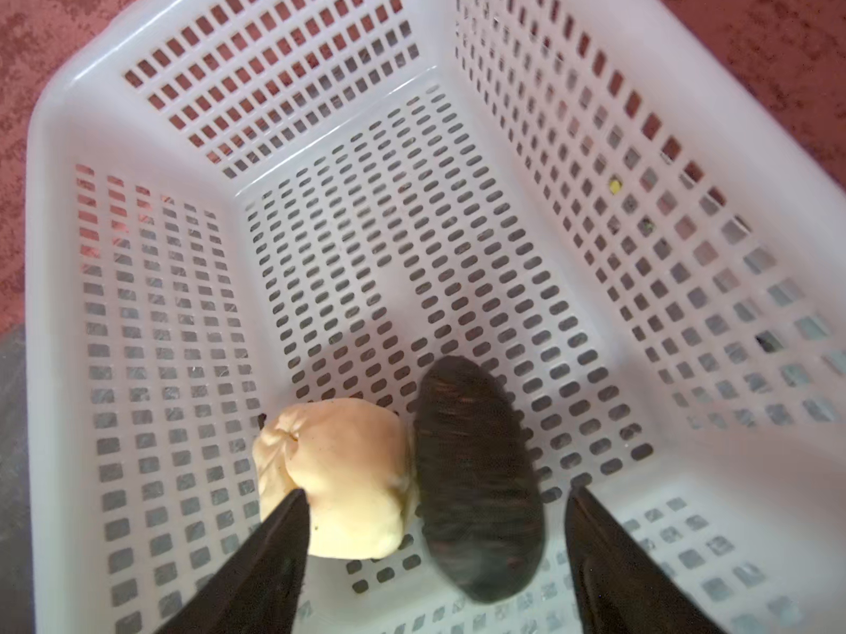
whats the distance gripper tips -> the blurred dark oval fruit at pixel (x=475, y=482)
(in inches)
Approximately 1.8 in.
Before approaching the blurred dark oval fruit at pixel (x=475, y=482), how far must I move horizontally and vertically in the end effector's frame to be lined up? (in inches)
0.6 in to the right, 1.1 in down.
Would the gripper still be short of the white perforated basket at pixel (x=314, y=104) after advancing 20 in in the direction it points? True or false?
False.
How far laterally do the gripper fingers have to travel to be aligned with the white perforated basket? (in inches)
3.4 in to the left.
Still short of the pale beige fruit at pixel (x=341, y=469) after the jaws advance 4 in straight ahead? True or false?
False.
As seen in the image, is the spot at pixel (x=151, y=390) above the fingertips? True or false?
True.
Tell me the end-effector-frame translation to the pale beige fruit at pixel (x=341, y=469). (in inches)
1.6 in to the left, 1.5 in down, 1.8 in forward.
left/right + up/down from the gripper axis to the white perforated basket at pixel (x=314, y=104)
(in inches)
3.4 in to the left, 3.7 in up.
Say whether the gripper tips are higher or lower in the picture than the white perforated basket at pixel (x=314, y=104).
Lower.
